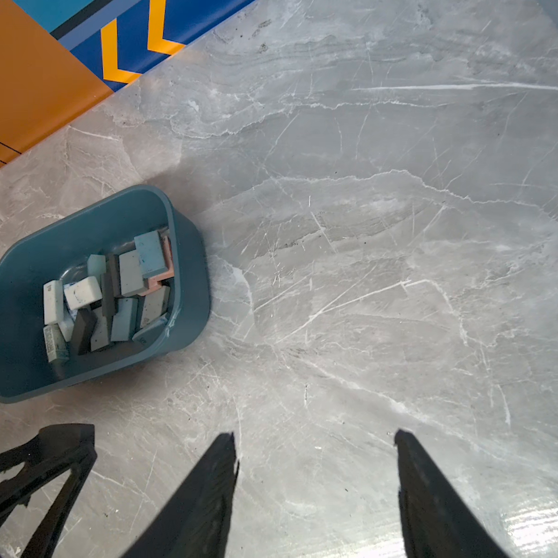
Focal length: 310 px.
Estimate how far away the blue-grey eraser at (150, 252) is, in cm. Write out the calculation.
Physical size ≈ 4.6 cm
Edges: (145, 233), (156, 274)
Size in the image = √((156 - 145)² + (274 - 233)²) = 42 px
Depth = focal length × physical size / size in the image = 310 × 4.6 / 42 = 34.0 cm
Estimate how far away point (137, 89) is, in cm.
45.3
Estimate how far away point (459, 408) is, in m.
0.252
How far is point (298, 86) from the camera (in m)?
0.371
